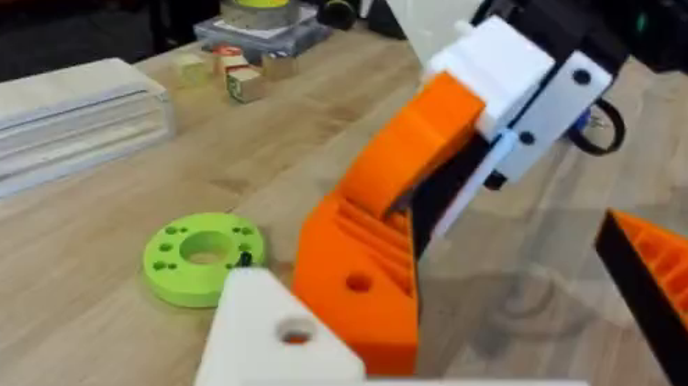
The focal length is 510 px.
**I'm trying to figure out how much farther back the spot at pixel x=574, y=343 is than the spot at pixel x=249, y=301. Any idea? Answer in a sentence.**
My estimate is 23 centimeters.

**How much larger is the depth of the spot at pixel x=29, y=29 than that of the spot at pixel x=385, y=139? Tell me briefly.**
About 296 centimeters further away.

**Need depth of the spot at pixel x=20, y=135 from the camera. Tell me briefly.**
Depth: 46 centimeters.

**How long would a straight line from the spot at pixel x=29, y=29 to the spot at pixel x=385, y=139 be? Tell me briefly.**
Close to 364 centimeters.

